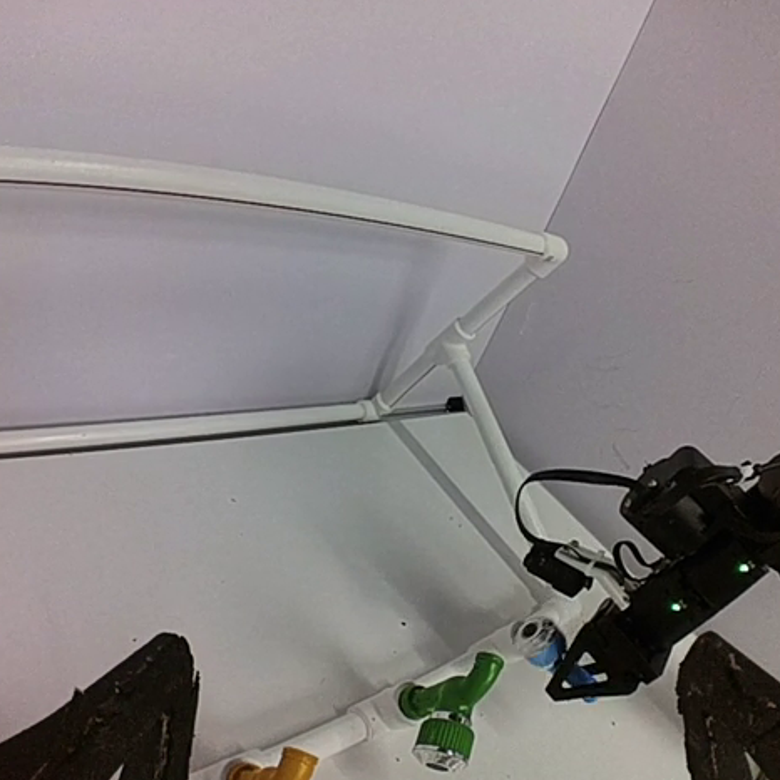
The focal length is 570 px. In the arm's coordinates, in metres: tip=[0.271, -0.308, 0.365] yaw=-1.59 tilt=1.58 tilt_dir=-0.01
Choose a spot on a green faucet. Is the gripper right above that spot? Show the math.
Green faucet: at (444, 740)
Spot straight below the gripper: below the image
Error right in the image ~ 0.108 m
Error up in the image ~ 0.128 m
Image right, in the arm's axes = (cos(yaw), sin(yaw)) = (cos(-1.59), sin(-1.59)) = (-0.019, -1.000)
Image up, in the arm's axes = (-sin(yaw), cos(yaw)) = (1.000, -0.019)
Move = error right * image right + error up * image up = 0.108 * (-0.019, -1.000) + 0.128 * (1.000, -0.019) = (0.126, -0.110) m
Goal = tip + move = (0.271, -0.308) + (0.126, -0.110) = (0.397, -0.418) m
Distance to move = sqrt(0.126**2 + (-0.110)**2) = 0.167 m
Lined up (within 0.02 m)? 0.167 >= 0.02, so no
